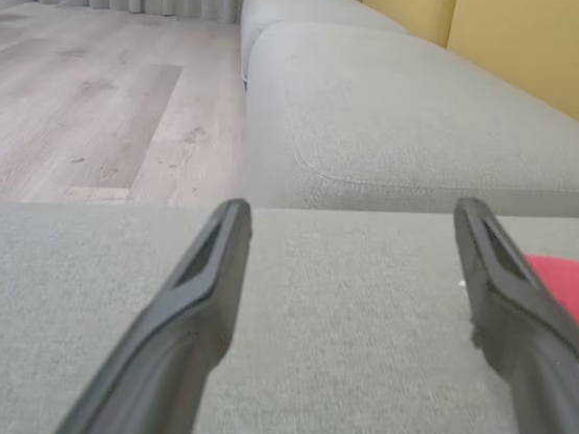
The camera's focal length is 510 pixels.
Question: Tell me how far it is between pixel x=229, y=31 and pixel x=70, y=45. I need it in centimetres.
Answer: 95.9 centimetres

Question: How much distance separates the camera from pixel x=229, y=31, in centimetres?
Answer: 301.5 centimetres

Question: Less than 23 centimetres from the camera: is that where pixel x=27, y=301 is? Answer yes or no.
Answer: No

Question: camera to pixel x=70, y=45 distance pls
I need it in centimetres.
Answer: 236.1 centimetres

Question: what's the gap in depth from pixel x=331, y=416 to pixel x=323, y=92
I need it in centimetres.
Answer: 55.8 centimetres

Question: Okay, pixel x=219, y=270 versus pixel x=282, y=414: which one's closer to the camera?
Answer: Pixel x=219, y=270

Question: Compute the norm of the vector from pixel x=27, y=301 to pixel x=323, y=92. I need it in centimetres.
Answer: 58.0 centimetres

